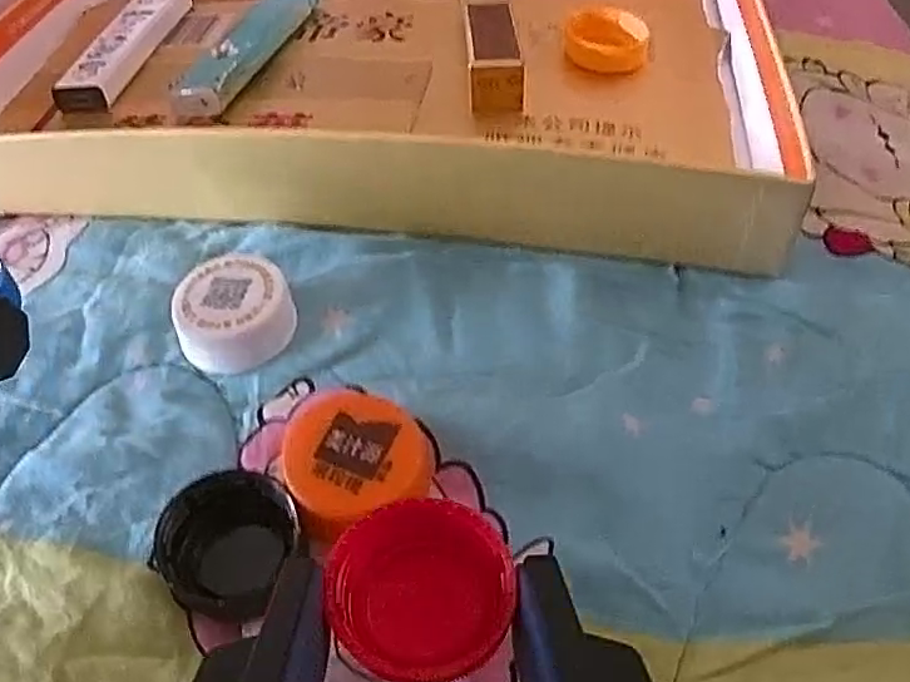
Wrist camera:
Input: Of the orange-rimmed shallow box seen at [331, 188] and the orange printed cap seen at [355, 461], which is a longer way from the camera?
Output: The more distant is the orange-rimmed shallow box.
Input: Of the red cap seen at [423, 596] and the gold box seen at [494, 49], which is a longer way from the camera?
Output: The more distant is the gold box.
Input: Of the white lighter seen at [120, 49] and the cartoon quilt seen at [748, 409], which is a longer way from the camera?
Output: The more distant is the white lighter.
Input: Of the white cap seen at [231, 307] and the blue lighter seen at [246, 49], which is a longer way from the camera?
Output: The more distant is the blue lighter.
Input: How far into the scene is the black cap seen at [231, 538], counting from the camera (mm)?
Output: Depth: 149 mm.
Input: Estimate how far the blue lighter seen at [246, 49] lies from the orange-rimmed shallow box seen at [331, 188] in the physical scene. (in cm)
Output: Estimated: 9.5 cm.
